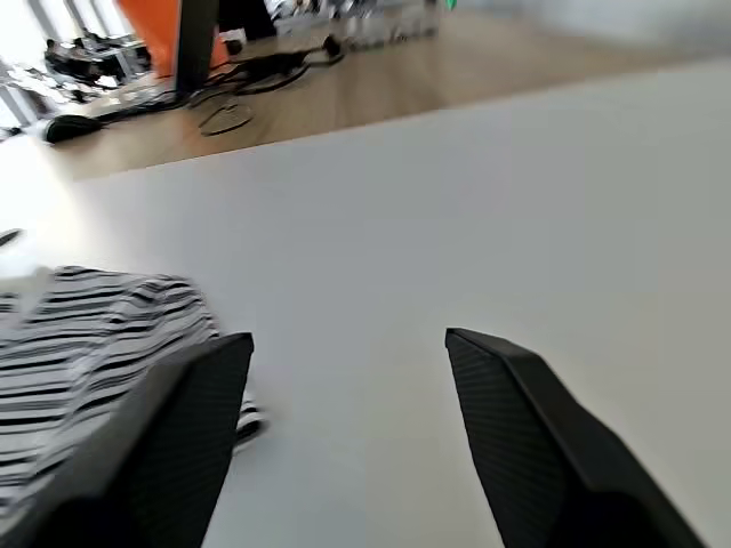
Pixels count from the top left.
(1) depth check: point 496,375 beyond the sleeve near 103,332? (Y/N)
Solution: N
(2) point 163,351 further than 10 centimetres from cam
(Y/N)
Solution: Y
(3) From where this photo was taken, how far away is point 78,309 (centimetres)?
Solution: 19.9 centimetres
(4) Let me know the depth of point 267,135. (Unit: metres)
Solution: 0.401 metres
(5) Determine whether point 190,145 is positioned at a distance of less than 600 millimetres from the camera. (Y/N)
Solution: Y
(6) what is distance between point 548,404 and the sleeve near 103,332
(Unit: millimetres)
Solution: 207 millimetres
